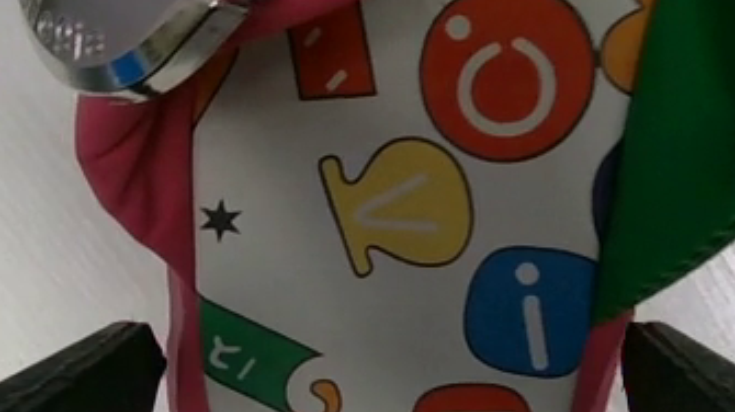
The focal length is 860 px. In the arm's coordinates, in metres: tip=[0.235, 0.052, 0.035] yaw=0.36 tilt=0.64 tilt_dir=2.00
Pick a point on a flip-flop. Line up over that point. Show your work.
Flip-flop: at (411, 202)
Going straight down, the gripper lands at: (387, 339)
Offset right in the picture ~ 0.006 m
Offset up in the picture ~ 0.027 m
Picture right, in the arm's axes = (cos(yaw), sin(yaw)) = (cos(0.36), sin(0.36)) = (0.936, 0.352)
Picture up, in the arm's axes = (-sin(yaw), cos(yaw)) = (-0.352, 0.936)
Move = offset right * picture right + offset up * picture up = 0.006 * (0.936, 0.352) + 0.027 * (-0.352, 0.936) = (-0.004, 0.027) m
New position = tip + move = (0.235, 0.052) + (-0.004, 0.027) = (0.231, 0.079) m
Length of the move = sqrt((-0.004)**2 + 0.027**2) = 0.027 m
Lined up already (within 0.02 m)? 0.027 >= 0.02, so no
